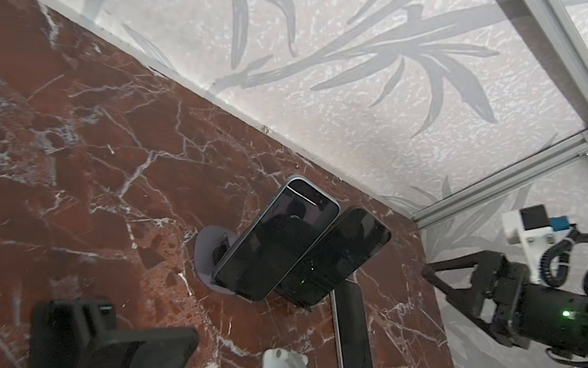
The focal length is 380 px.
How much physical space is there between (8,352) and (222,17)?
1.480 feet

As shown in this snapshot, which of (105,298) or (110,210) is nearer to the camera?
(105,298)

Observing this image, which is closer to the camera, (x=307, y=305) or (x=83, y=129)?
(x=83, y=129)

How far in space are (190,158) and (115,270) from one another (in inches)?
7.28

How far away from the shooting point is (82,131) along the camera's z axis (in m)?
0.403

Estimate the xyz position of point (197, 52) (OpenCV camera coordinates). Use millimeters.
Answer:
(-149, -184, 569)

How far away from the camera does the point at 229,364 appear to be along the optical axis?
0.407 meters

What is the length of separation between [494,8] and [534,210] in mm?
274

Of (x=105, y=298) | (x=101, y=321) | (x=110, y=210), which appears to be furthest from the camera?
(x=110, y=210)

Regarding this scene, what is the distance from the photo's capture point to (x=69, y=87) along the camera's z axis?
16.36 inches

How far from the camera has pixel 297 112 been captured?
2.246 ft

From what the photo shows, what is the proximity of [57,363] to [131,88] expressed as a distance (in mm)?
326

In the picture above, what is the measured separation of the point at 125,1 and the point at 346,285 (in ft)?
1.658

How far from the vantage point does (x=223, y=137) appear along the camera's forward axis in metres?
0.572

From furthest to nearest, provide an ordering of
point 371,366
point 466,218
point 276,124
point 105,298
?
1. point 466,218
2. point 276,124
3. point 371,366
4. point 105,298

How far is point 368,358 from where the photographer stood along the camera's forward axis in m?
0.573

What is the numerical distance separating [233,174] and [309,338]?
0.240 meters

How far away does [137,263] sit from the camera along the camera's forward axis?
381 mm

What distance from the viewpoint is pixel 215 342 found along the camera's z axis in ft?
1.331

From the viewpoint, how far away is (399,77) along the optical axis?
65.4cm

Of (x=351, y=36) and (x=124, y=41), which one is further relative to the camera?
(x=351, y=36)

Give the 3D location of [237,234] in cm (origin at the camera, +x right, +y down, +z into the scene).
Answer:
(-7.9, 6.5, 50.4)

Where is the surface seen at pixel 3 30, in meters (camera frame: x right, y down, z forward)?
(-0.320, -0.157, 0.387)
